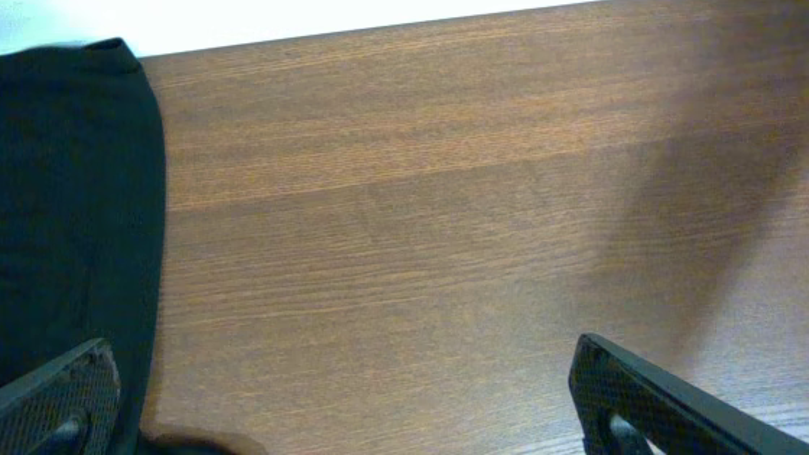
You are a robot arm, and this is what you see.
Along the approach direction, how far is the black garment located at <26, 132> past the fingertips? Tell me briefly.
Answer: 31.8 cm or so.
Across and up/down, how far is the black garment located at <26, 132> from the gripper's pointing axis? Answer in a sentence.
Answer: It's 28.1 cm left and 5.7 cm down in the gripper's frame.
